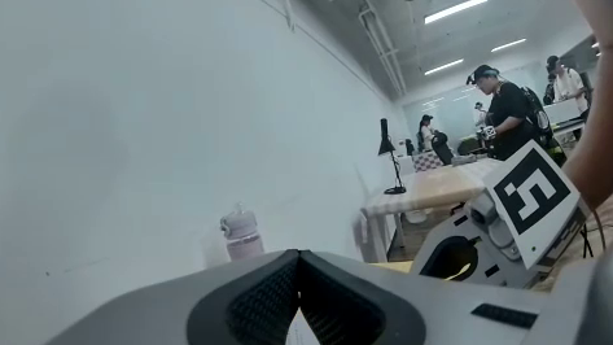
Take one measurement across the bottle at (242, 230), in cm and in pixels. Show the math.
True span ≈ 7.3 cm
Opposite edges: (226, 236), (257, 226)
Apparent span = √((257 − 226)² + (236 − 226)²) = 33 px
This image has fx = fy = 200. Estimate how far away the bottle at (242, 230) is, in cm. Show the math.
Distance from the camera = focal length × true span / apparent span = 200 × 7.3 / 33 = 44.2 cm
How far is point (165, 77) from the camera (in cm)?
48.8
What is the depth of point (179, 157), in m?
0.48
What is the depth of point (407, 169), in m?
2.51
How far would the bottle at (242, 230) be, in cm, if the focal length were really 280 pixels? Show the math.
Distance from the camera = focal length × true span / apparent span = 280 × 7.3 / 33 = 61.9 cm
